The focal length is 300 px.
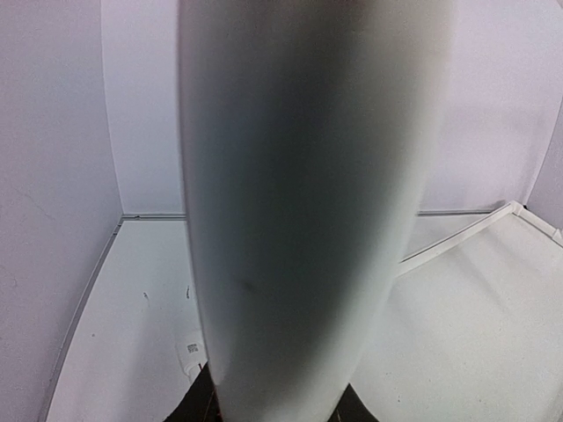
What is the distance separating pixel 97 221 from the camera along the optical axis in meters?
0.461

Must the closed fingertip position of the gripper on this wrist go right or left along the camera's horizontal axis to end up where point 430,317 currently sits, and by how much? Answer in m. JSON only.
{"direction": "right", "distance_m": 0.230}

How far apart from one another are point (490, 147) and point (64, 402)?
0.964 meters

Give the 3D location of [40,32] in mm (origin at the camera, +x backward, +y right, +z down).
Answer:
(-245, -284, -211)

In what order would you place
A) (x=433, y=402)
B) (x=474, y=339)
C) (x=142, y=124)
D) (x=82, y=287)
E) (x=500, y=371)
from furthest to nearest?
(x=142, y=124)
(x=82, y=287)
(x=474, y=339)
(x=500, y=371)
(x=433, y=402)

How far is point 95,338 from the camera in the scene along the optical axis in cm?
31.6

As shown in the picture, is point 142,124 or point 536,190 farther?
point 536,190

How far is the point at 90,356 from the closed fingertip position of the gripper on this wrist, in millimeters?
332

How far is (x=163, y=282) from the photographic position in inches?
16.54

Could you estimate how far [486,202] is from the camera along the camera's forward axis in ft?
2.367

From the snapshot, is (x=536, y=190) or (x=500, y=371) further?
(x=536, y=190)

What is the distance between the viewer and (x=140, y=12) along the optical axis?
40.4 centimetres

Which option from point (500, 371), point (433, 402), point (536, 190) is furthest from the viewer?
point (536, 190)

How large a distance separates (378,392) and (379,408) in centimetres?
2.1

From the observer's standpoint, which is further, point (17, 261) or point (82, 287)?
point (82, 287)

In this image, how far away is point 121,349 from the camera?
310mm

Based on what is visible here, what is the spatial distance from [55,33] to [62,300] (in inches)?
14.16

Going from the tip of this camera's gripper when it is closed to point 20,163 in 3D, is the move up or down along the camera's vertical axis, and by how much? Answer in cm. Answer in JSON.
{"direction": "up", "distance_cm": 9.9}

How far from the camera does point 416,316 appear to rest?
15.08 inches

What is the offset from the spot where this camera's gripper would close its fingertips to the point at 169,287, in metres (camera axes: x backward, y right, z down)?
(-0.319, -0.155, 0.069)

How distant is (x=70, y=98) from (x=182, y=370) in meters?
0.401

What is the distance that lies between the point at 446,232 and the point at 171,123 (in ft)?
1.989

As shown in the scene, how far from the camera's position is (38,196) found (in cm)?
28.8

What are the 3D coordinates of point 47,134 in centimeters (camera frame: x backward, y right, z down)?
(-30.3, -29.2, -9.1)

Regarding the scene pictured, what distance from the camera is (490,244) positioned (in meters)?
0.544

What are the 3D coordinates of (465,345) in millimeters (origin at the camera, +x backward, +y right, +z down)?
(-330, 269, 197)

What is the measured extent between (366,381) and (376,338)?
6.9cm
